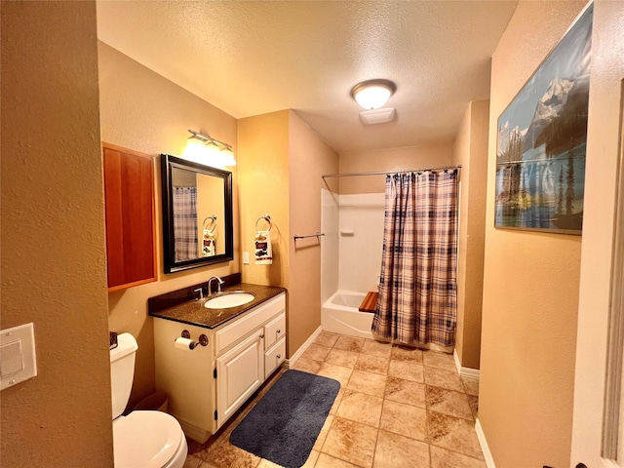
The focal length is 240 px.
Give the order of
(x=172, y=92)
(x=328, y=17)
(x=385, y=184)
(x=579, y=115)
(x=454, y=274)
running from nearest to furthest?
(x=579, y=115)
(x=328, y=17)
(x=172, y=92)
(x=454, y=274)
(x=385, y=184)

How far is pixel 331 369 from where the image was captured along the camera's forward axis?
230 cm

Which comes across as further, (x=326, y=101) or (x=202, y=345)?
(x=326, y=101)

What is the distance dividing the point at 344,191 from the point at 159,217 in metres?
2.55

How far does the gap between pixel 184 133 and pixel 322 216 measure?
1.71 metres

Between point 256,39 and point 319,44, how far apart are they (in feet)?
1.18

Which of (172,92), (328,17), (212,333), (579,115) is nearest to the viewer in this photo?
(579,115)

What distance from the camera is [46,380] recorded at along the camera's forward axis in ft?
1.81

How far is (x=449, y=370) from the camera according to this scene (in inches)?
90.1

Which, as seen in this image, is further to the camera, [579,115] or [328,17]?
[328,17]

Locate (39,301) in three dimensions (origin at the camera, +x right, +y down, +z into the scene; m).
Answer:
(-0.62, 0.15, 0.54)

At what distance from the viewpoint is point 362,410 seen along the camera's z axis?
1.79 m

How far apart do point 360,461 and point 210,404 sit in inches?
38.3

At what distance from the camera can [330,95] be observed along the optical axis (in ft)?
6.38

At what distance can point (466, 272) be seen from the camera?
209 cm

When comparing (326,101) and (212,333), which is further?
(326,101)

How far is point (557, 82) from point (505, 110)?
0.47 meters

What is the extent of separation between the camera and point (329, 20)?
1.24 metres

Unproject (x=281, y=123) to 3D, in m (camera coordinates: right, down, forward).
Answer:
(-0.29, -1.03, 2.21)

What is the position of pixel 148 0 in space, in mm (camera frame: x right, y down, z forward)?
(-773, -1106, 1126)

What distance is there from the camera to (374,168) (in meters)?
3.41

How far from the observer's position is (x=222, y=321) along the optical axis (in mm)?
1516

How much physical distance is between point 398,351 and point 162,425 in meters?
2.27
